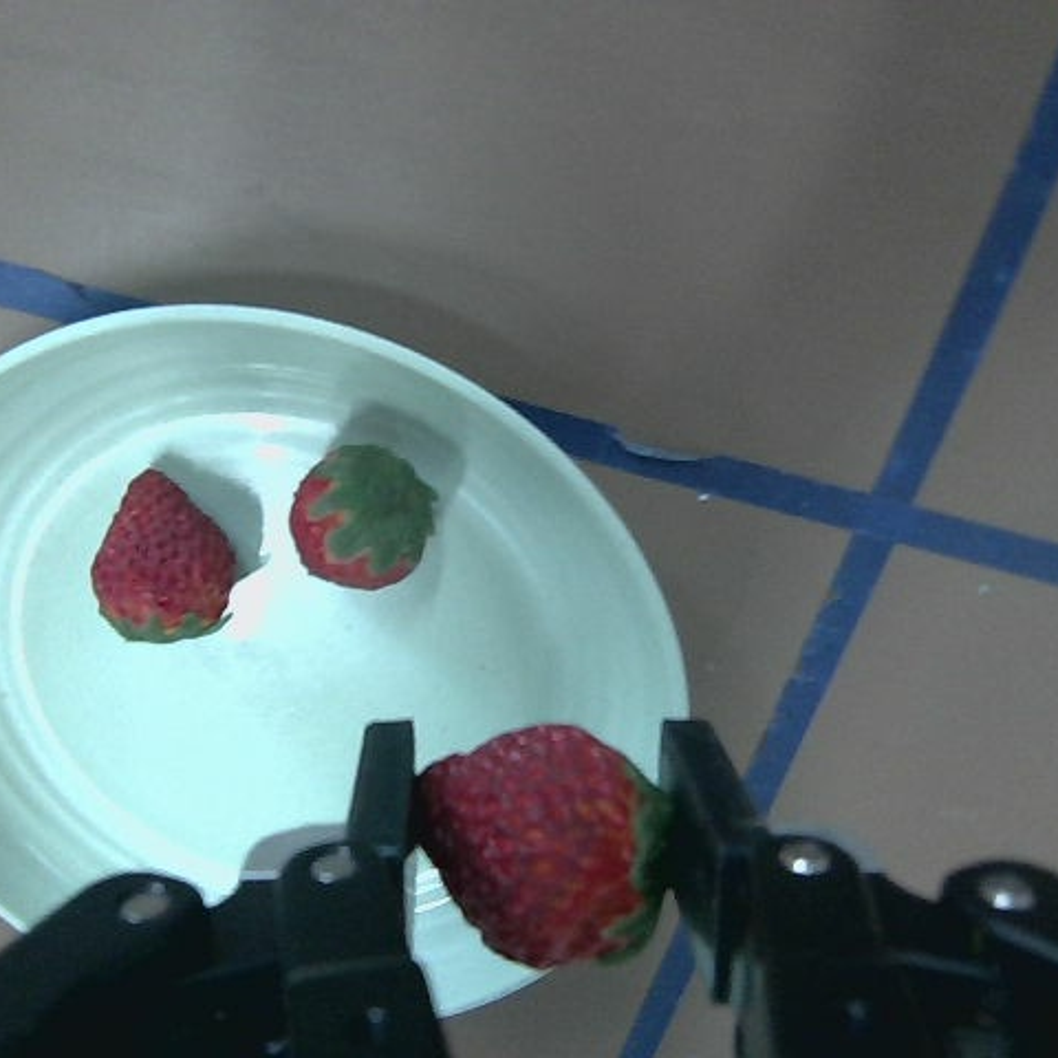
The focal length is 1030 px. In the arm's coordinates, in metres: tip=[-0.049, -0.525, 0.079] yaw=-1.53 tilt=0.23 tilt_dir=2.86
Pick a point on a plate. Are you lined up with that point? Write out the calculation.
Plate: at (56, 754)
Where the gripper would land: (542, 775)
Gap right in the image ≈ -0.130 m
Gap up in the image ≈ -0.064 m, ignoring height (the point only appears above the landing spot because of the viewpoint)
Image right, in the arm's axes = (cos(yaw), sin(yaw)) = (cos(-1.53), sin(-1.53)) = (0.041, -0.999)
Image up, in the arm's axes = (-sin(yaw), cos(yaw)) = (0.999, 0.041)
Move = gap right × image right + gap up × image up = -0.130 × (0.041, -0.999) + (-0.064) × (0.999, 0.041) = (-0.069, 0.127) m
Goal = tip + move = (-0.049, -0.525) + (-0.069, 0.127) = (-0.118, -0.398) m
Length of the move = √((-0.069)² + 0.127²) = 0.145 m
Lined up (within 0.02 m)? 0.145 ≥ 0.02, so no
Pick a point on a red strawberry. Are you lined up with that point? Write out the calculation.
Red strawberry: at (164, 567)
Where the gripper would land: (542, 775)
Gap right in the image ≈ -0.084 m
Gap up in the image ≈ 0.001 m
Image right, in the arm's axes = (cos(yaw), sin(yaw)) = (cos(-1.53), sin(-1.53)) = (0.041, -0.999)
Image up, in the arm's axes = (-sin(yaw), cos(yaw)) = (0.999, 0.041)
Move = gap right × image right + gap up × image up = -0.084 × (0.041, -0.999) + 0.001 × (0.999, 0.041) = (-0.002, 0.084) m
Goal = tip + move = (-0.049, -0.525) + (-0.002, 0.084) = (-0.051, -0.441) m
Length of the move = √((-0.002)² + 0.084²) = 0.084 m
Lined up (within 0.02 m)? 0.084 ≥ 0.02, so no
